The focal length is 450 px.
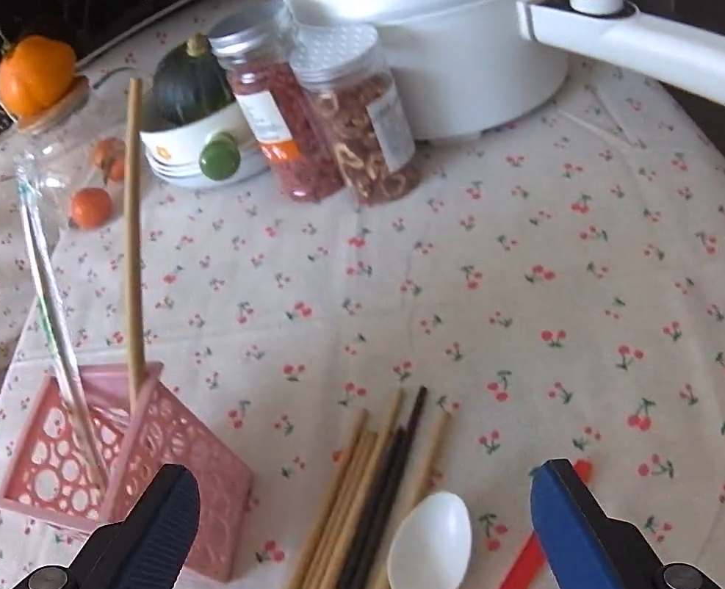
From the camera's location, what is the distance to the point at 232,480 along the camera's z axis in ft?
0.864

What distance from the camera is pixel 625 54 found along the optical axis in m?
0.282

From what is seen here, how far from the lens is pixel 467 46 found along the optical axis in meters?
0.335

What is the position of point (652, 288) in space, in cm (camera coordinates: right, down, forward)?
(16.5, -0.5, 28.0)

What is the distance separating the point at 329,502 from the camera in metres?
0.255

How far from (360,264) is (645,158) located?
21.8cm

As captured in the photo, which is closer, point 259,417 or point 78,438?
point 78,438

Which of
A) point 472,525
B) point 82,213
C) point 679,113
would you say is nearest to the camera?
point 472,525

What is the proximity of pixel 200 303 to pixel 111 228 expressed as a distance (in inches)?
6.95

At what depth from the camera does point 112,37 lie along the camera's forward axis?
51.9cm

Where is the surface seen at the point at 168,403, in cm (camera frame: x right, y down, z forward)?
(-8.4, 4.7, 22.3)

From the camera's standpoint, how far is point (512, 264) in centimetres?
32.2

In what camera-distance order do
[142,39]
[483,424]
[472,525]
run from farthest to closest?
1. [142,39]
2. [483,424]
3. [472,525]

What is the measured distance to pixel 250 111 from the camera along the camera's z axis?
36.0cm

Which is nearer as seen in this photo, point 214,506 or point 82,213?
point 214,506

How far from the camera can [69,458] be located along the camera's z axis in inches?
9.04

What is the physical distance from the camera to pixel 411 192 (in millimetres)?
390

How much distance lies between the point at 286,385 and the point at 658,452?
207mm

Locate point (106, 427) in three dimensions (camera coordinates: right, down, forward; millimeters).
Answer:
(-129, 66, 248)

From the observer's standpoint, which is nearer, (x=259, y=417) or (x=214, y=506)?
(x=214, y=506)

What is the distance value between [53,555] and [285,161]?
31.6cm

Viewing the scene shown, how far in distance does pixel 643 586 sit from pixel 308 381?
0.831 ft

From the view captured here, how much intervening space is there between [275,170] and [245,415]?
18.9cm
